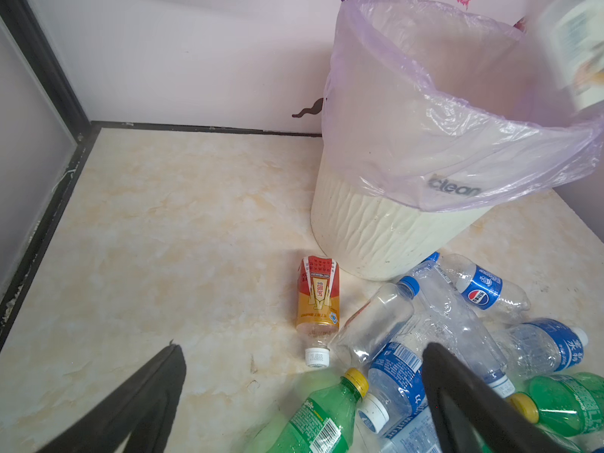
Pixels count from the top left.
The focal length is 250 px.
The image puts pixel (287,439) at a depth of 26.6 centimeters.
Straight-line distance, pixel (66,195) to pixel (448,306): 63.3 centimeters.
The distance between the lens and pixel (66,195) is 42.0 centimeters.
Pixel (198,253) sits 40.6 centimeters from the camera.
